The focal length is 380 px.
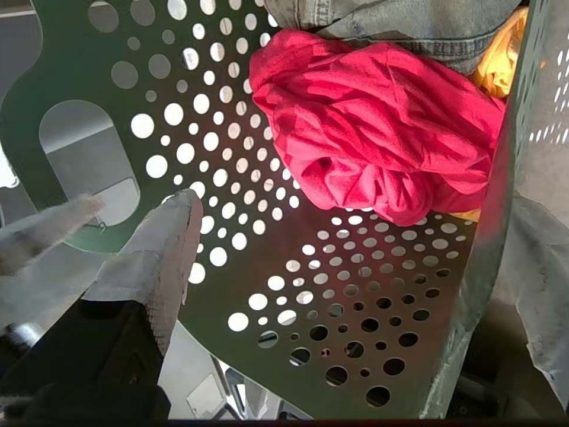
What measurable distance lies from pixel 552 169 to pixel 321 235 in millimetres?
256

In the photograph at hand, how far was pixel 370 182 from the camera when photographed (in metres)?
0.365

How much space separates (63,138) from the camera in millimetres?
532

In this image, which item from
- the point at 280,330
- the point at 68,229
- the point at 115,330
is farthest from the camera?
the point at 280,330

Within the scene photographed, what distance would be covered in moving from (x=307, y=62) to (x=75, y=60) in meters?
0.177

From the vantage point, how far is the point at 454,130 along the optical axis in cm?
31.1

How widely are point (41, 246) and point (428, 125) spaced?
0.937 ft

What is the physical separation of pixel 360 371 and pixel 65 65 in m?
0.324

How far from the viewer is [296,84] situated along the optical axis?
0.330 meters

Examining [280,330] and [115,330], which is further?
[280,330]

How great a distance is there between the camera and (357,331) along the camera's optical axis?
356 millimetres

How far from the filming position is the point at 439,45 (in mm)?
294

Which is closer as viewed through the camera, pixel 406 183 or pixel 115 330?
pixel 115 330

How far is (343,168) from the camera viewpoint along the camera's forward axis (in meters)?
0.352

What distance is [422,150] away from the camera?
0.312 meters

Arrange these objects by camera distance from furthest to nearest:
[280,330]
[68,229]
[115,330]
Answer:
1. [280,330]
2. [68,229]
3. [115,330]

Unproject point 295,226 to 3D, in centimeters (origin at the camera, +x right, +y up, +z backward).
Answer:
(1.4, -1.6, -46.8)

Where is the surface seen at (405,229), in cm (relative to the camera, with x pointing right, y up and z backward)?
(15.5, -2.1, -47.4)

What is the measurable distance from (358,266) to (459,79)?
0.223m

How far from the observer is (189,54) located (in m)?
0.339

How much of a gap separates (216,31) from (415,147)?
0.683ft

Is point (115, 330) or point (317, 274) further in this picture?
point (317, 274)

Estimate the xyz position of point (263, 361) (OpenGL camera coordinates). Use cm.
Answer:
(-1.8, -13.4, -34.5)
